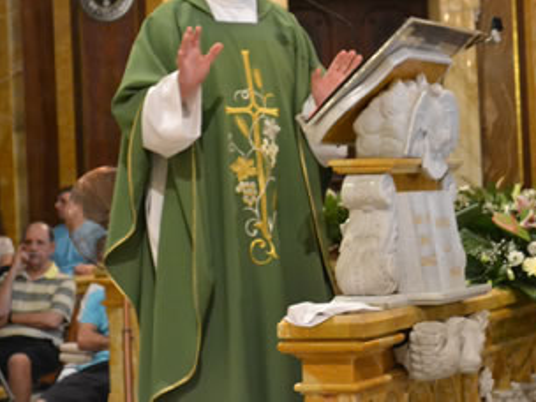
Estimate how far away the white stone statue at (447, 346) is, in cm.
381.4
